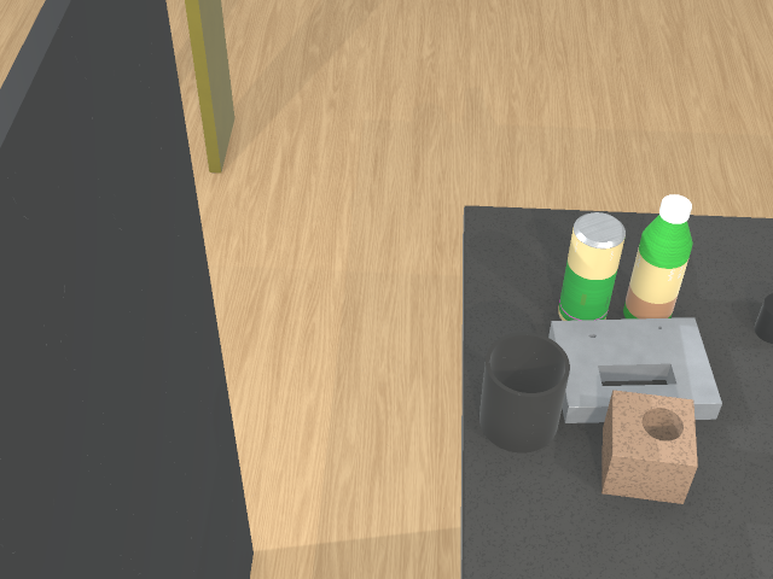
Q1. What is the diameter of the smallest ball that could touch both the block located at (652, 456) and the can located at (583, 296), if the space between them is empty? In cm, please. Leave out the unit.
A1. 12.9

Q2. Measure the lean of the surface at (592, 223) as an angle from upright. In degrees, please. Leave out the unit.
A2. 90

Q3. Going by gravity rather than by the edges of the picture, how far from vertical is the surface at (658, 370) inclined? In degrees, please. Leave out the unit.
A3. 0

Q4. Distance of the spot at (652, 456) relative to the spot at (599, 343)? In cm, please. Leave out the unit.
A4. 17.5

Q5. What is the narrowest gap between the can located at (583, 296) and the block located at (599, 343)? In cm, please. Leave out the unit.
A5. 0.4

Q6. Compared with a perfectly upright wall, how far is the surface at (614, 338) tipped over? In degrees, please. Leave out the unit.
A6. 90

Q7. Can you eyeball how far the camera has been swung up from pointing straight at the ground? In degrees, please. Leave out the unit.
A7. 44

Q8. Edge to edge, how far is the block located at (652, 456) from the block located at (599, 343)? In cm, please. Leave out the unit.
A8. 0.8

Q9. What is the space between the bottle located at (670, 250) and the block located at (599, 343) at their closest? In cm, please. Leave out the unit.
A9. 0.5

